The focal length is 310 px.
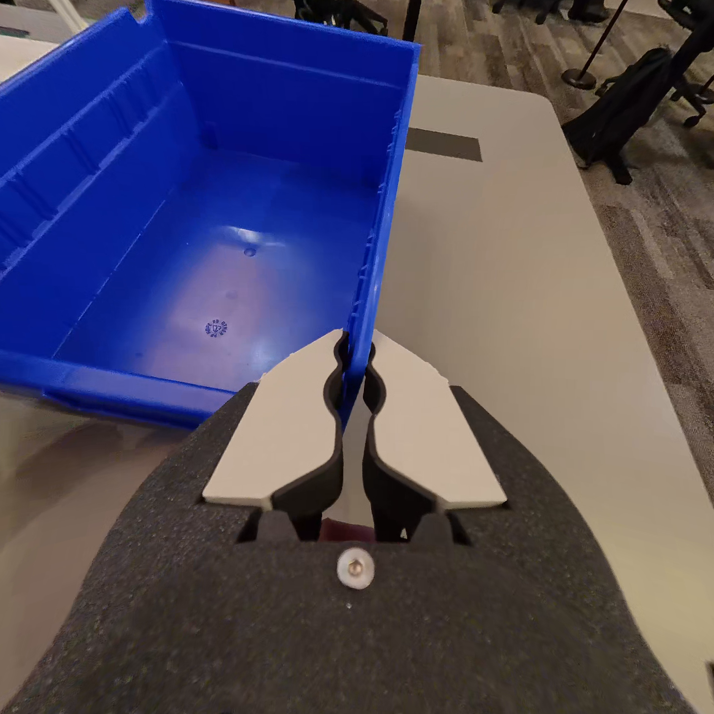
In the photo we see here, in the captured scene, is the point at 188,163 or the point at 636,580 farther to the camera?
the point at 188,163

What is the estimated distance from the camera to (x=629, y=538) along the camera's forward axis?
185 mm

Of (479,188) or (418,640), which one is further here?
(479,188)

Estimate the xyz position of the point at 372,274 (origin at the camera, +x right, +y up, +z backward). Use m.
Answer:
(0.006, 0.035, -0.128)

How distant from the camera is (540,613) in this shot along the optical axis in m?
0.045

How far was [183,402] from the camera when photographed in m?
0.131

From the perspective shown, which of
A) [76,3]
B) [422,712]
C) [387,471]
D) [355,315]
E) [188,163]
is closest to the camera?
[422,712]

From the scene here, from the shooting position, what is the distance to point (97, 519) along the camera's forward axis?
161 millimetres

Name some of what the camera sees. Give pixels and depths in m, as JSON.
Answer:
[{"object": "grey worktop", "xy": [522, 309], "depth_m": 0.259}, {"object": "dark strip", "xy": [443, 147], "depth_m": 0.359}, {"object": "blue bin", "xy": [194, 213], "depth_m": 0.268}]

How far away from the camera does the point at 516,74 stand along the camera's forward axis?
7.181ft

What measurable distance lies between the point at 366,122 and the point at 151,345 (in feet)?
0.844

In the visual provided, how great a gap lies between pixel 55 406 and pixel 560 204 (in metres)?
0.467

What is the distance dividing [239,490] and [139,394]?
0.096 m

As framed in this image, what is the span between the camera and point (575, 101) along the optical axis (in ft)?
6.840

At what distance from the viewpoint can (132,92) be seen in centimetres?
22.5

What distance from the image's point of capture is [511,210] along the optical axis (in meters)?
0.318

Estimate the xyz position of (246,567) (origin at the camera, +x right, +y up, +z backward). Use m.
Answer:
(-0.018, -0.034, -0.049)

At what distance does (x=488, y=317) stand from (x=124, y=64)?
0.328 m
